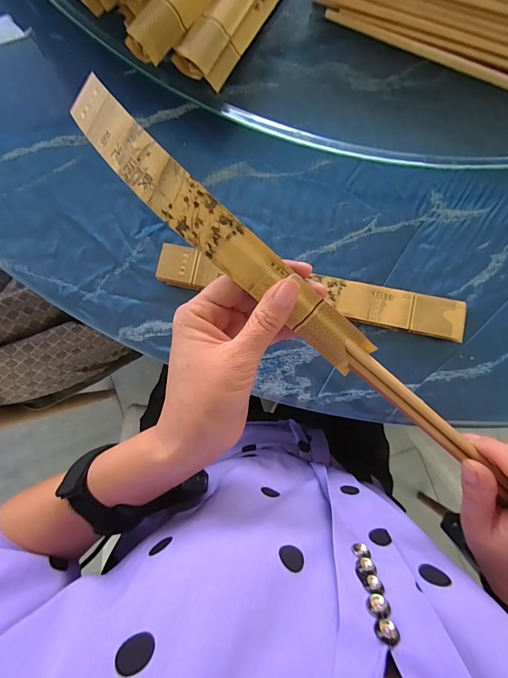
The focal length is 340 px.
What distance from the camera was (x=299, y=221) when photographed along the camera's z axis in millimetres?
315

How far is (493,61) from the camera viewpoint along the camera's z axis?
296mm

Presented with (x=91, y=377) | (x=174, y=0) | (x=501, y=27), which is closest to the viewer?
(x=174, y=0)

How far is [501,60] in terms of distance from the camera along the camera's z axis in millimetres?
295

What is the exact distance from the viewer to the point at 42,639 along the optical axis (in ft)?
0.56

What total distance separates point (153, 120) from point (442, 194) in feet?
0.91

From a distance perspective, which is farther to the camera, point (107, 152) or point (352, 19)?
point (352, 19)

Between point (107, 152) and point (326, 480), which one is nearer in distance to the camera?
point (107, 152)

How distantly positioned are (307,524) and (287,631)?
0.07 m

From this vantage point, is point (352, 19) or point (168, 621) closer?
point (168, 621)

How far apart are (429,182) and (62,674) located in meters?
0.42

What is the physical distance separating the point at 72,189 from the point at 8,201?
0.186 ft

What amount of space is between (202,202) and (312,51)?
23.4 centimetres

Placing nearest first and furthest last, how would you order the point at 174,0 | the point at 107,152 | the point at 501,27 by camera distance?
the point at 107,152
the point at 174,0
the point at 501,27

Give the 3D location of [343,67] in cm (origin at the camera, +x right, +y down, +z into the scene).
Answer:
(8.3, -25.4, 31.9)

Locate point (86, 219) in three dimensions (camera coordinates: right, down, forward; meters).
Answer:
(-0.150, -0.107, 0.305)

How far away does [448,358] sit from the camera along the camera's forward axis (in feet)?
1.00

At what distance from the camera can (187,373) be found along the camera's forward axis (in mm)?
197

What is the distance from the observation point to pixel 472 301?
0.31 metres

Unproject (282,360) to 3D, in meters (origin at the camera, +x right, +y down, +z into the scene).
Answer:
(0.025, 0.019, 0.302)

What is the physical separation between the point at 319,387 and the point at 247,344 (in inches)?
5.08

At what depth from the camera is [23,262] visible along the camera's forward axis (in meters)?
0.30

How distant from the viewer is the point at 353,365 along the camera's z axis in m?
0.21
